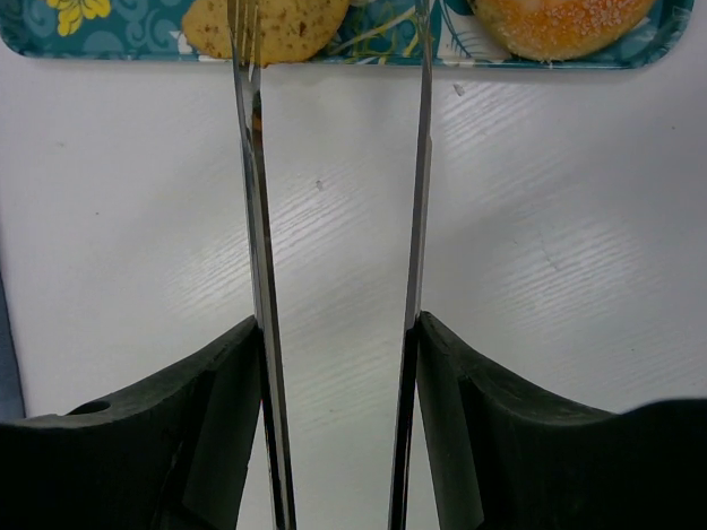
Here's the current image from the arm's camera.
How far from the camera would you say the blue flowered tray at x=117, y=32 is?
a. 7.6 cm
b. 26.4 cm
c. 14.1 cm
b
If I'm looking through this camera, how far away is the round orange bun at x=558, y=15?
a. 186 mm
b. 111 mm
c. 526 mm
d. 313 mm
a
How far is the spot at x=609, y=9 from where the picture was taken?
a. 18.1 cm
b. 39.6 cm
a
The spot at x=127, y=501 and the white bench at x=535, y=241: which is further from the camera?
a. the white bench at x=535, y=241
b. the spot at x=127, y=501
a
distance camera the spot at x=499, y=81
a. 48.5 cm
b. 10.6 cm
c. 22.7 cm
c
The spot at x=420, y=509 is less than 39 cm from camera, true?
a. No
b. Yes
b
